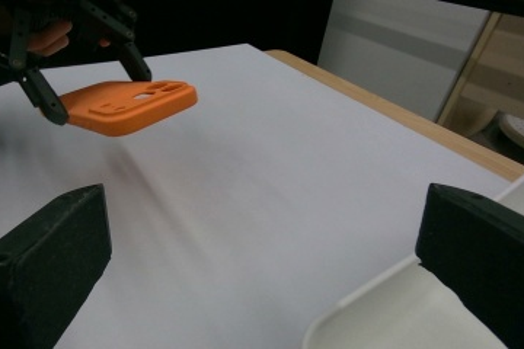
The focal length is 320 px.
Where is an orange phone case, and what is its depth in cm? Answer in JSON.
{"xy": [112, 108], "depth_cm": 20.6}
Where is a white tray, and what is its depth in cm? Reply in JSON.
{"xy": [402, 313], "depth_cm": 21.2}
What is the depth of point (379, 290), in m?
0.139
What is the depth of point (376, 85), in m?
1.538
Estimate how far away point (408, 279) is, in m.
0.166
